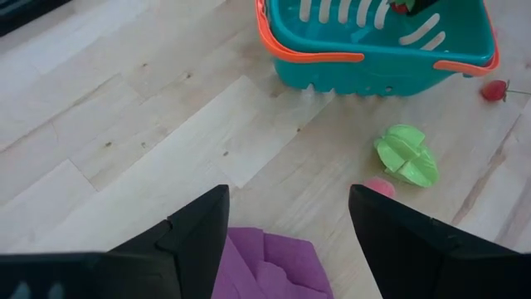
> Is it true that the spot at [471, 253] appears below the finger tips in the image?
yes
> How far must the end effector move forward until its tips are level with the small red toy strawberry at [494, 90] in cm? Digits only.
25.1
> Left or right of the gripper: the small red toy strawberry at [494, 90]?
right
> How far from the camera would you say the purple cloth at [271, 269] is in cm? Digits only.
19.4
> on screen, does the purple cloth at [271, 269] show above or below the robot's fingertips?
below
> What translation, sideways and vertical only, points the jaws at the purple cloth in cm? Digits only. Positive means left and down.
[+0.7, +9.1]
